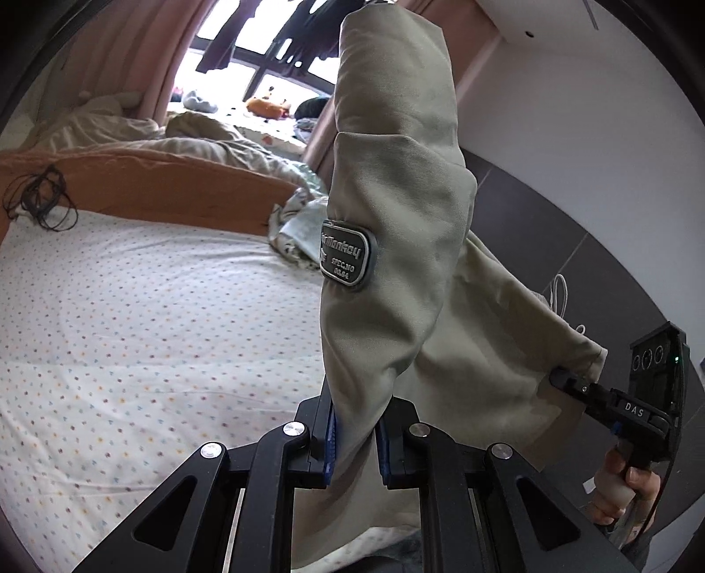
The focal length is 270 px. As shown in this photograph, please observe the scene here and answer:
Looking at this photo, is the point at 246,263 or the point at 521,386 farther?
the point at 246,263

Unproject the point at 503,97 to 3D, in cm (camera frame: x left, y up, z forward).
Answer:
(-103.7, 145.9, 125.0)

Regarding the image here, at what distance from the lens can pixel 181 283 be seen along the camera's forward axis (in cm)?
50.7

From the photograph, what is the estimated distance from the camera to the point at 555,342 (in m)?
0.203

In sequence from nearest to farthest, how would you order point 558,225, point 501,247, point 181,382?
1. point 181,382
2. point 558,225
3. point 501,247

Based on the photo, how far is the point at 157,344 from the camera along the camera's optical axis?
375mm

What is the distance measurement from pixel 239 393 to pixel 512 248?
1471 millimetres

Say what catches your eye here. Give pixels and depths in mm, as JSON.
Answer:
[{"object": "grey-green jacket", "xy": [397, 185], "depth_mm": 76}, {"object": "bed", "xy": [132, 318], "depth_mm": 377}]

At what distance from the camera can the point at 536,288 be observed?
119.5cm

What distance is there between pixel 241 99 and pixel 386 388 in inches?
99.52

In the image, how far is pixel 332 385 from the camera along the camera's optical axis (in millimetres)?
92

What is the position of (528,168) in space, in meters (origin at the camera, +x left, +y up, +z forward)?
(-1.022, 0.808, 1.198)

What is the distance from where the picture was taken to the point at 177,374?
0.361m

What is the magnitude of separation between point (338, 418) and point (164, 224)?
790 millimetres

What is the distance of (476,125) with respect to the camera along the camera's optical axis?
1439 millimetres

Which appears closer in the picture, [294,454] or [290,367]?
[294,454]

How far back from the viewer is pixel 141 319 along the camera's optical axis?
386 millimetres
